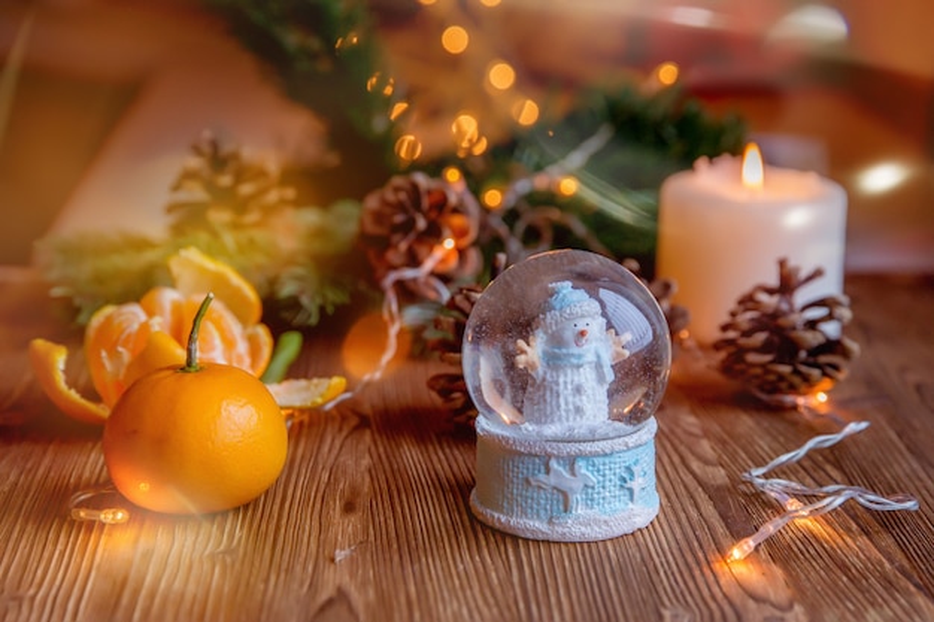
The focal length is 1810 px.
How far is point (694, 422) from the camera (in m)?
0.66
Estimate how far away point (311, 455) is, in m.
0.62
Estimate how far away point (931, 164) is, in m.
0.90
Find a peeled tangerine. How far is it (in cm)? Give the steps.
Location: (164, 337)
Edge pixels: (30, 361), (343, 379)
Apparent size = √((343 - 30)² + (379 - 361)²) = 314 px
Physical size ≈ 11.3 cm
Distance from the camera = focal length × physical size / apparent size = 1810 × 11.3 / 314 = 65.1 cm
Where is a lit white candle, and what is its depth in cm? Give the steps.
Location: (745, 233)
Edge pixels: (657, 258), (845, 206)
Apparent size = √((845 - 657)² + (258 - 206)²) = 195 px
Physical size ≈ 8.0 cm
Distance from the camera = focal length × physical size / apparent size = 1810 × 8.0 / 195 = 74.3 cm
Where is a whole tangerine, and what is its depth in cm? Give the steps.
Location: (194, 436)
Edge pixels: (105, 455), (284, 418)
Apparent size = √((284 - 105)² + (455 - 418)²) = 183 px
Physical size ≈ 5.6 cm
Distance from the camera = focal length × physical size / apparent size = 1810 × 5.6 / 183 = 55.4 cm
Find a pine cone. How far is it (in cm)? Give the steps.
Location: (785, 340)
Edge pixels: (716, 349), (851, 318)
Apparent size = √((851 - 716)² + (349 - 318)²) = 139 px
Physical size ≈ 5.1 cm
Distance from the camera = focal length × physical size / apparent size = 1810 × 5.1 / 139 = 66.4 cm
